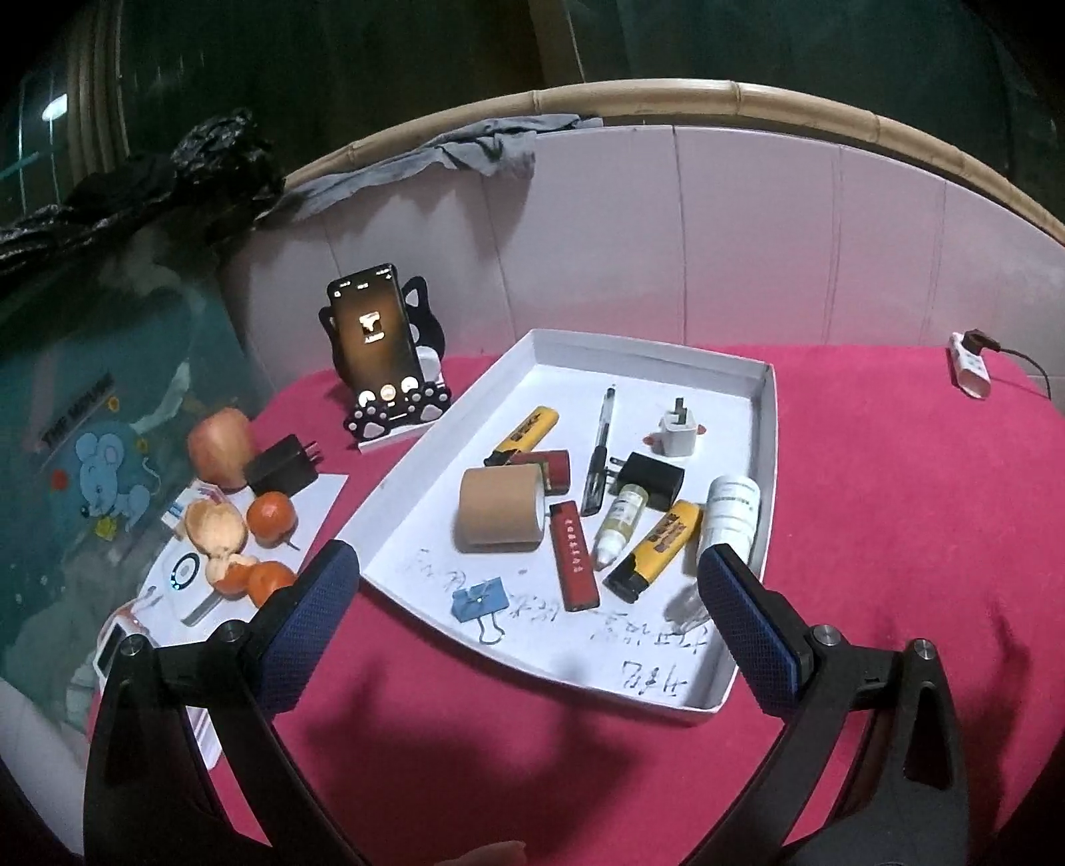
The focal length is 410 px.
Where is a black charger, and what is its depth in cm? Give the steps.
Location: (649, 480)
Endpoints: (616, 470), (679, 492)
Span in pixels = √((679 − 616)² + (492 − 470)²) = 67 px
True span ≈ 4.6 cm
Depth = focal length × true span ÷ span in pixels = 410 × 4.6 ÷ 67 = 28.1 cm
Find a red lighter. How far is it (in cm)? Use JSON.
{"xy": [574, 567], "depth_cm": 23.9}
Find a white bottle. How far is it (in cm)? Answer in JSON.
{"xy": [729, 510], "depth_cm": 22.2}
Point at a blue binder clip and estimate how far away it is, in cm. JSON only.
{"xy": [481, 603], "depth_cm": 24.0}
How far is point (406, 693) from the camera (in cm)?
19.8
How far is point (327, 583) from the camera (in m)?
0.090
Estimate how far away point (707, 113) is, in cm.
29.7
